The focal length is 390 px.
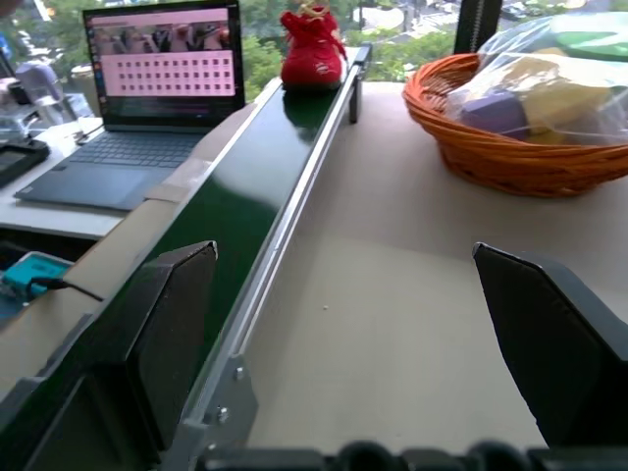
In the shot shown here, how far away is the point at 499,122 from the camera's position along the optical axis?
0.356 metres

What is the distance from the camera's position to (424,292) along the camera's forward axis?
293mm

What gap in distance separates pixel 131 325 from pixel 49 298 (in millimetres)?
326

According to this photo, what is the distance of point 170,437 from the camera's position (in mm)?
72

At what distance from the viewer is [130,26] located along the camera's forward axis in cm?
71.9

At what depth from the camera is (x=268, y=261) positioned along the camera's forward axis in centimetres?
23.6

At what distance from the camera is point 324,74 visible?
1.486 feet

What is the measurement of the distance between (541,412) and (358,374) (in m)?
0.177

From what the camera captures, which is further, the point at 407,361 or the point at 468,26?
the point at 468,26

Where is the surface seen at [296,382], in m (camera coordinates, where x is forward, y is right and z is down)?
(0.242, -0.011, 0.090)

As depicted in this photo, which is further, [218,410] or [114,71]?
[114,71]

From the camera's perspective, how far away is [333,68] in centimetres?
45.5

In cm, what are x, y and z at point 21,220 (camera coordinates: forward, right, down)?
(61.3, -46.9, -2.8)

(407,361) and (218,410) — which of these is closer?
(218,410)

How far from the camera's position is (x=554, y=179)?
341mm

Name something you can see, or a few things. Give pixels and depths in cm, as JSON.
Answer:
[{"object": "laptop", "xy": [147, 98], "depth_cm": 76.3}]

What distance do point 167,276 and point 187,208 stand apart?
0.230m

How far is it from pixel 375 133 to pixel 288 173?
0.241 m
